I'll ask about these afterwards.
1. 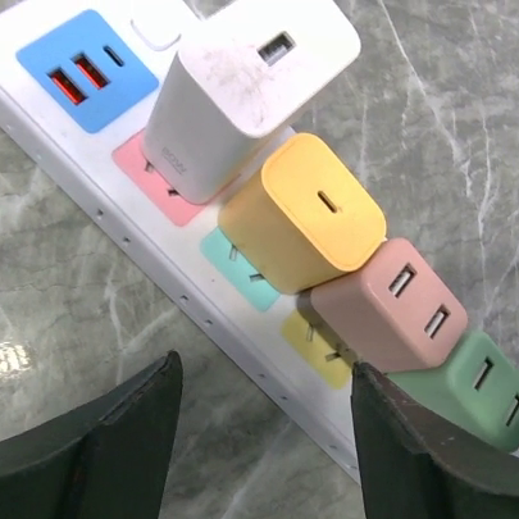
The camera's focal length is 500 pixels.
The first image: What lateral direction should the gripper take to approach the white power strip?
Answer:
left
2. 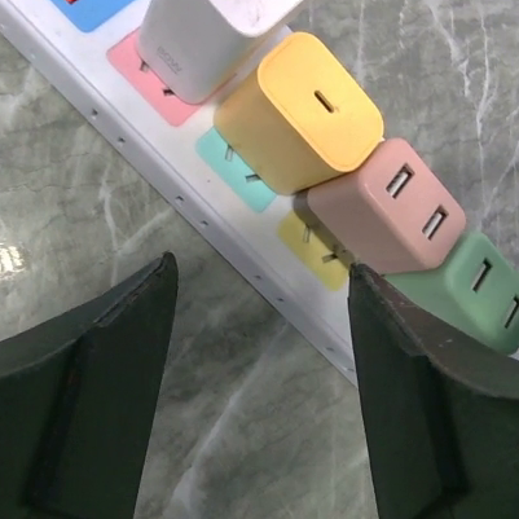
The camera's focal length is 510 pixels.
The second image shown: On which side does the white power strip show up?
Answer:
left
